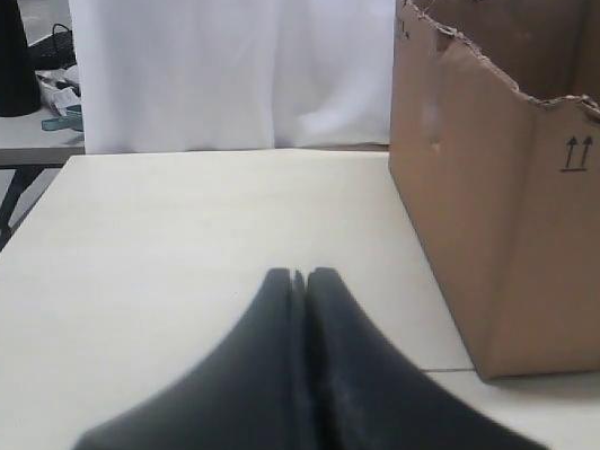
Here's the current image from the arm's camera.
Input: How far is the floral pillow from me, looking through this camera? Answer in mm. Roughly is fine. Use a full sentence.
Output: This photo doesn't show any floral pillow.
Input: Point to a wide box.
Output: (x=537, y=223)
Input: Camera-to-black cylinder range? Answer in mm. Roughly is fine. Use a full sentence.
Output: The black cylinder sits 900 mm from the camera.
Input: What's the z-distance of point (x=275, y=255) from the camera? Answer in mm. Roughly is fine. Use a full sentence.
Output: The distance from the camera to point (x=275, y=255) is 527 mm.
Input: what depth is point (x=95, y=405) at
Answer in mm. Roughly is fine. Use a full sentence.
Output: Relative to the camera, point (x=95, y=405) sits at a depth of 385 mm.
